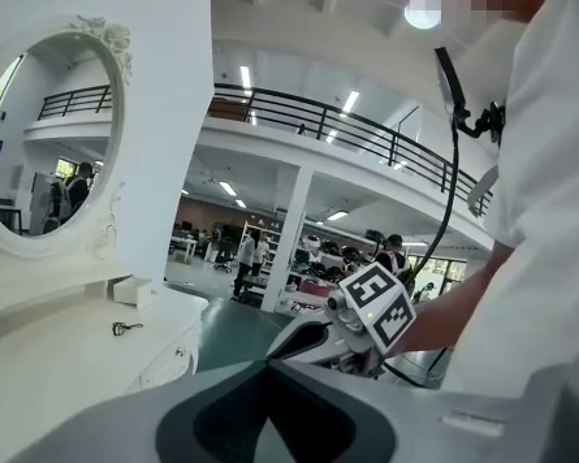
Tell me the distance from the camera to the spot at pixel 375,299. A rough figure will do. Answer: 21 cm
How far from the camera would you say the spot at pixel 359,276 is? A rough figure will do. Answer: 26 cm
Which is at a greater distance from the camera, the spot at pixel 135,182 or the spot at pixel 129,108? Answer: the spot at pixel 135,182
